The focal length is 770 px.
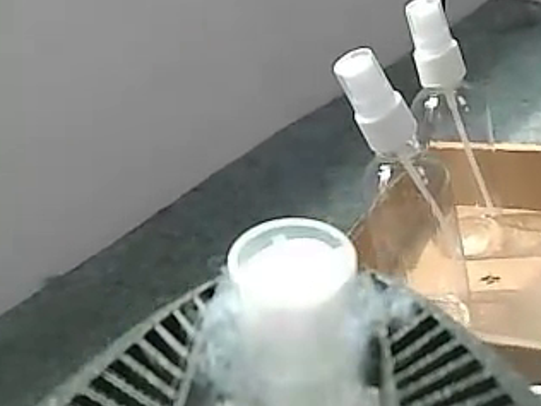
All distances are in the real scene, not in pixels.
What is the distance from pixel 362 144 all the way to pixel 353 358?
17.77 inches

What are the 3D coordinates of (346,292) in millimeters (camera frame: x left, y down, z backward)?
(-11, 13, -116)

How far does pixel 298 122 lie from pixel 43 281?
0.229m

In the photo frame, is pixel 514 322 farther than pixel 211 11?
No

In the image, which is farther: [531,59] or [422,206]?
[531,59]

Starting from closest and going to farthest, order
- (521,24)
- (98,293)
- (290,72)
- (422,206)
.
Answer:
(422,206)
(98,293)
(290,72)
(521,24)

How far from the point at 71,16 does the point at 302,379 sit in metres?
0.408

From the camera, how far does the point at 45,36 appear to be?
47.0 centimetres

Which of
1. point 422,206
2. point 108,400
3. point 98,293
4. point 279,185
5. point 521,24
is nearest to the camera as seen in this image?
point 108,400

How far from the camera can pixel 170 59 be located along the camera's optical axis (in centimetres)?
52.8

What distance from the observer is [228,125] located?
1.880 feet

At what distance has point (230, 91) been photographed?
1.859 ft

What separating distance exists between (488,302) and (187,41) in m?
0.275

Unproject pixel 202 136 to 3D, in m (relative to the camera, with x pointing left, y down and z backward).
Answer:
(0.049, -0.049, -0.561)

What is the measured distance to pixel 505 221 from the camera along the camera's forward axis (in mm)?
440

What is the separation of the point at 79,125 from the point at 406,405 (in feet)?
1.408

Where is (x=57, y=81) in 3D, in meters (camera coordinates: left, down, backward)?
(0.133, -0.076, -0.482)

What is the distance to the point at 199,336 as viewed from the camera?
0.119 meters

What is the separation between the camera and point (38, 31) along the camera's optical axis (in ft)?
1.533

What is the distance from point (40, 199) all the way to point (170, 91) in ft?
0.375

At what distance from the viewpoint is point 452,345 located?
0.106 meters

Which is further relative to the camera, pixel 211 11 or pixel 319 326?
pixel 211 11

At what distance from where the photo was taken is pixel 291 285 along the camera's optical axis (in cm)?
11.4
